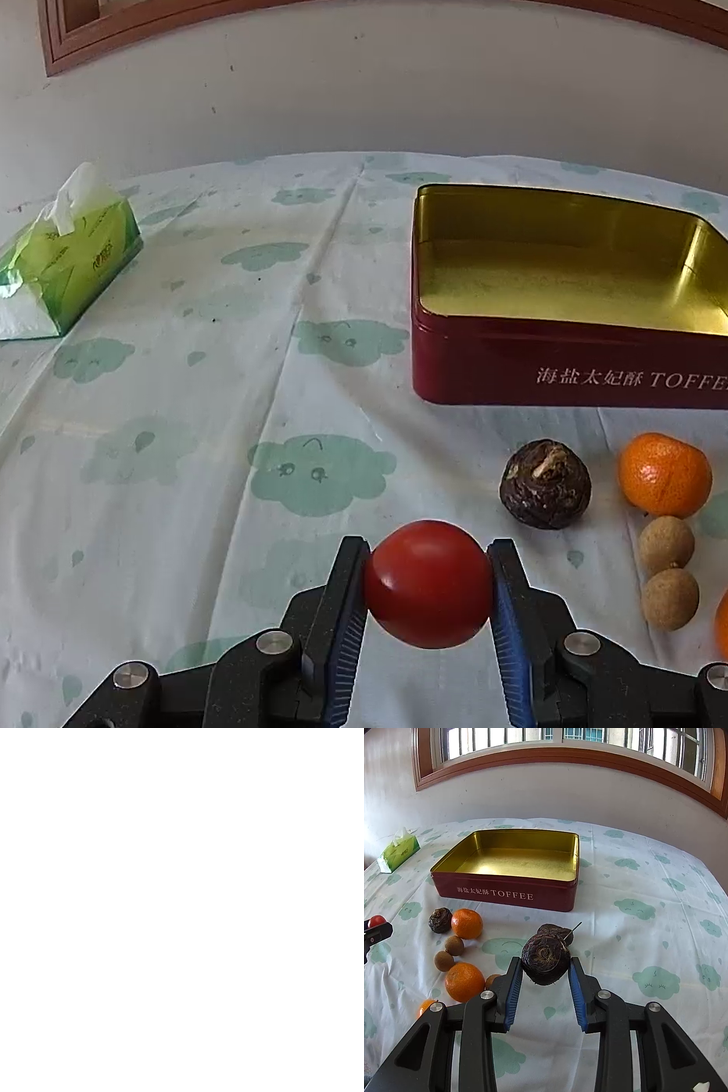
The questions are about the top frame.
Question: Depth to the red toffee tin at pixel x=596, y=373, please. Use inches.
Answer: About 8.4 in

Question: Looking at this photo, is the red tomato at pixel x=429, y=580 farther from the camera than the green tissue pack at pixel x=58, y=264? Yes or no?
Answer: No

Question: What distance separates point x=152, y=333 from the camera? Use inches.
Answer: About 12.0 in

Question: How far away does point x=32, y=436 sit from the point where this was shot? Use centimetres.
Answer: About 24.2 cm

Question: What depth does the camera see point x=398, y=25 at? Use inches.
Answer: About 21.7 in

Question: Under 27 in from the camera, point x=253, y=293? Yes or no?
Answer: Yes

